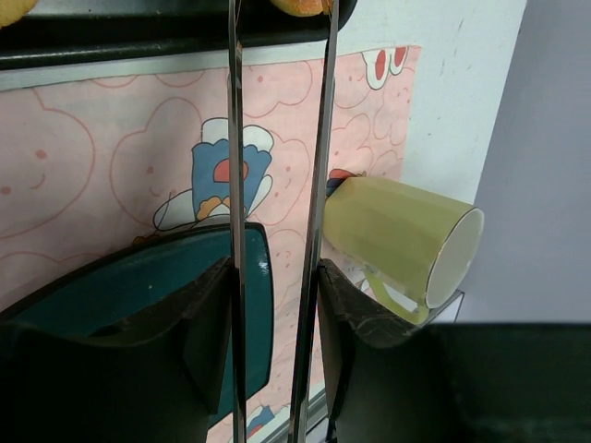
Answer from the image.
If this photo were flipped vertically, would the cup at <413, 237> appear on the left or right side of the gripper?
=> Right
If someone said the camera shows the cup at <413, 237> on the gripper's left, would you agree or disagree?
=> Disagree
